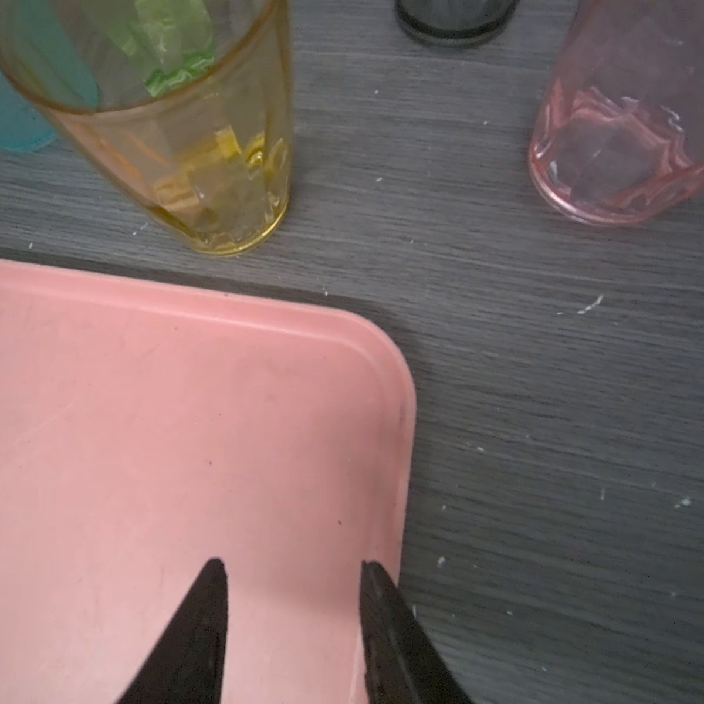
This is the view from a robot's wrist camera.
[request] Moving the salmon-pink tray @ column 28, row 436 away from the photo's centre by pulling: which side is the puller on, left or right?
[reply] left
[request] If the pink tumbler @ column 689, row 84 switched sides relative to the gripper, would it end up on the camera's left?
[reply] yes
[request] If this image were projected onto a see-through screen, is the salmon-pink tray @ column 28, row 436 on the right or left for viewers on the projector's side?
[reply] left
